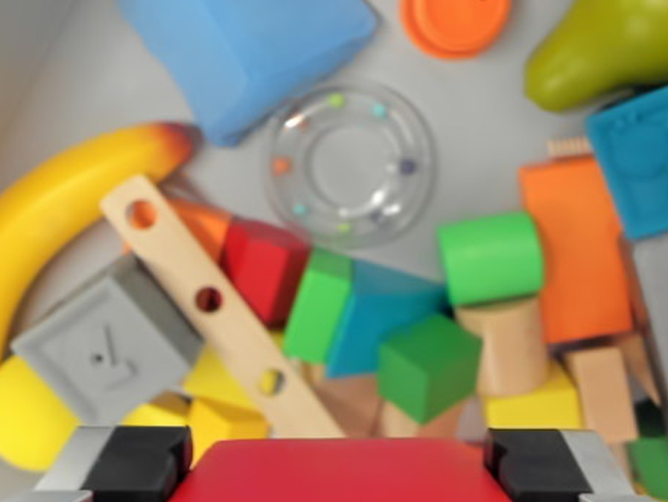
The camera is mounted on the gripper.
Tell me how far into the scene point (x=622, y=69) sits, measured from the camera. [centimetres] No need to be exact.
around 31 centimetres
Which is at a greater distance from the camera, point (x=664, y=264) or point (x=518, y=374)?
point (x=518, y=374)
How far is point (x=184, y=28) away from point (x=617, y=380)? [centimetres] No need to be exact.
around 26 centimetres
